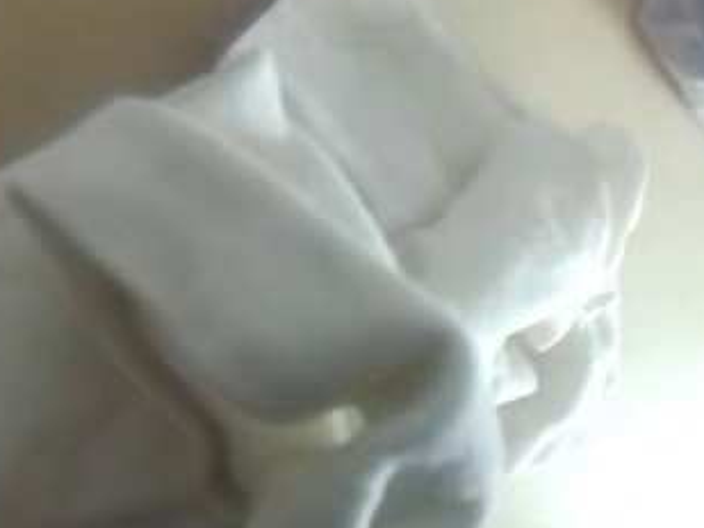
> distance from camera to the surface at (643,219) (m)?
0.466 m, roughly.
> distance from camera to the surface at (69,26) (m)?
0.245 m, roughly.
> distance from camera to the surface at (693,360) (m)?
0.530 m, roughly.
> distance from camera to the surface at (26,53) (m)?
0.236 m, roughly.
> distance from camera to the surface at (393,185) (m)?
0.294 m, roughly.
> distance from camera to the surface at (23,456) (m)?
0.193 m, roughly.
